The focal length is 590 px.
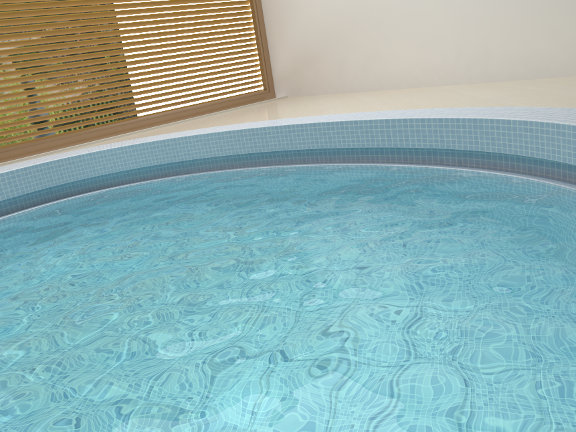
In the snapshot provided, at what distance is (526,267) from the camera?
86.7 inches

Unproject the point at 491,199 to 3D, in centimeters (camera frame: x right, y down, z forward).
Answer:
(105, -8, 307)

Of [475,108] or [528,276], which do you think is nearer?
[528,276]

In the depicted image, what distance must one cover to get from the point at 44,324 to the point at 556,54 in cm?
502

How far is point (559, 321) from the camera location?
1794 mm

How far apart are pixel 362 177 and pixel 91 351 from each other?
2.36m

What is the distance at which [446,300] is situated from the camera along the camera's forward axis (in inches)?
80.3

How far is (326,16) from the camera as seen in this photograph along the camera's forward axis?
23.5ft

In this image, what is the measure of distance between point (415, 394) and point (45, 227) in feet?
10.2

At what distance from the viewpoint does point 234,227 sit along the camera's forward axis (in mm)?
3275

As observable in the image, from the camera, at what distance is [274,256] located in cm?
272

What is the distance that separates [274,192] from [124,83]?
3.65 m

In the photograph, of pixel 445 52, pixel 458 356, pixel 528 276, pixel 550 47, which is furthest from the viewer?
pixel 445 52

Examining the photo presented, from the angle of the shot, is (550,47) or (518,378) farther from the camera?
(550,47)

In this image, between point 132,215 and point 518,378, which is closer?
point 518,378

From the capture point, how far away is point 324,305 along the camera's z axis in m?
2.14

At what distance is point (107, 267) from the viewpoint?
2.93 m

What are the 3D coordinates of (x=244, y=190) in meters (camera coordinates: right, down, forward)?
(-0.30, -0.18, 4.13)

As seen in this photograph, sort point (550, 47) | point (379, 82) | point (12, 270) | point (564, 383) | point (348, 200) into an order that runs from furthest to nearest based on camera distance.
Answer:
point (379, 82), point (550, 47), point (348, 200), point (12, 270), point (564, 383)

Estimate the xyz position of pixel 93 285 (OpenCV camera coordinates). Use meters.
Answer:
(-0.89, 0.32, 2.70)

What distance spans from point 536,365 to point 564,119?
189 centimetres

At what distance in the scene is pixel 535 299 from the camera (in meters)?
1.96

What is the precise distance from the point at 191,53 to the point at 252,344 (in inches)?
239
